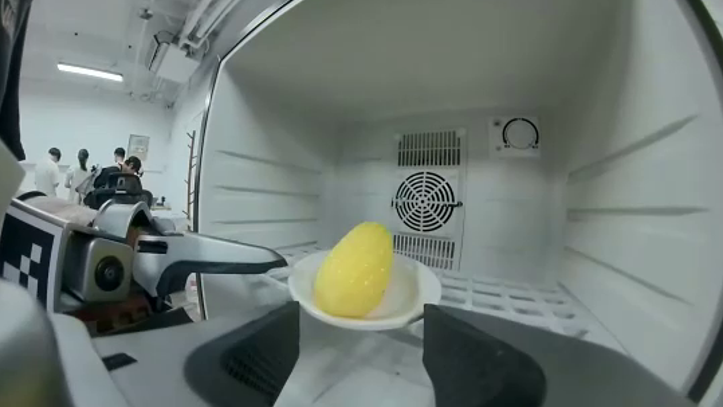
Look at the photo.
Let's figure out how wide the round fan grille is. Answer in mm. 82 millimetres
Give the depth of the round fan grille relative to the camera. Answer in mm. 262 millimetres
